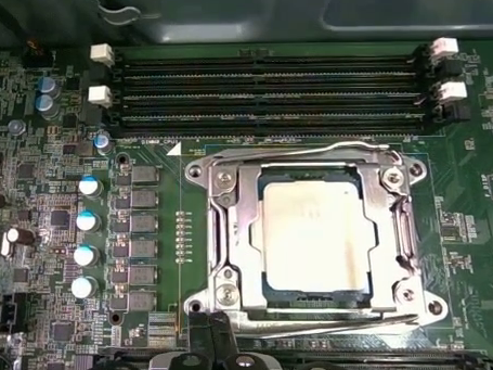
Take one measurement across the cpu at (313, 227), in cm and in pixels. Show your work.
Actual span ≈ 4.3 cm
Opposite edges: (313, 180), (313, 291)
Span in pixels = 291 − 180 = 111 px
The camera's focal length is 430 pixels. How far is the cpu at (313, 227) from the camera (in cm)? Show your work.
Distance = focal length × actual span / span in pixels = 430 × 4.3 / 111 = 16.7 cm
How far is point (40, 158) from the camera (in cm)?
19.2
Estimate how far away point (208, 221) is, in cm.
17.7
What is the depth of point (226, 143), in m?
0.189
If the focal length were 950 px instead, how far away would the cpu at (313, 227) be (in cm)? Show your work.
Distance = focal length × actual span / span in pixels = 950 × 4.3 / 111 = 36.8 cm
